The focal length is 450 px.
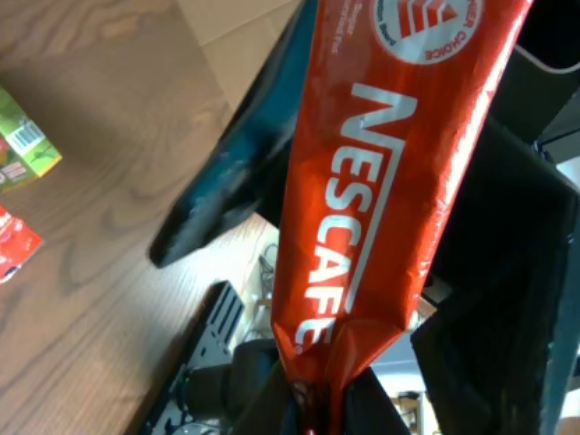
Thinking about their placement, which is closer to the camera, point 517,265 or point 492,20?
point 492,20

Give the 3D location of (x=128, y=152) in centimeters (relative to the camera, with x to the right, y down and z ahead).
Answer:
(-22.0, -8.8, 63.2)

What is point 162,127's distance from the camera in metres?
0.72

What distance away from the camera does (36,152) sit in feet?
1.42

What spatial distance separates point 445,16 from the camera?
68mm

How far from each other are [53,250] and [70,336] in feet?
0.30

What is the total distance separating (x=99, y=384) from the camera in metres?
0.49

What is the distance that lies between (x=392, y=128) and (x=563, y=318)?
57 mm

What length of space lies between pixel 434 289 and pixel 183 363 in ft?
1.65

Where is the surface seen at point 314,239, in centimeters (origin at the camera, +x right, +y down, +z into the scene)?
(0.4, 0.4, 8.0)

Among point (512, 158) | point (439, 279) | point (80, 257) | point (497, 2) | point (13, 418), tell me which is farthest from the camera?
point (80, 257)

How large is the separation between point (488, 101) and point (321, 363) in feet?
0.18

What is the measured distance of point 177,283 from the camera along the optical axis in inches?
25.67

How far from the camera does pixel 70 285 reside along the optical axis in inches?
19.29

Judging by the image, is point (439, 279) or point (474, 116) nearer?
point (474, 116)

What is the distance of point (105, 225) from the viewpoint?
55.7 cm

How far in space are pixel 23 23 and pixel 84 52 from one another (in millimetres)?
85

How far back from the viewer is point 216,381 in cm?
53.3

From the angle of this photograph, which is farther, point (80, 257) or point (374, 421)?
point (80, 257)

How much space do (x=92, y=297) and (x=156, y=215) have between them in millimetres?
171

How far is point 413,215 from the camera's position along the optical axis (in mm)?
76

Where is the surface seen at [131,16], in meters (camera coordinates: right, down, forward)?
(-0.248, -0.316, 0.725)

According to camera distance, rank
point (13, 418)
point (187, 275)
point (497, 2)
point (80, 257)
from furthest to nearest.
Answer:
point (187, 275) → point (80, 257) → point (13, 418) → point (497, 2)
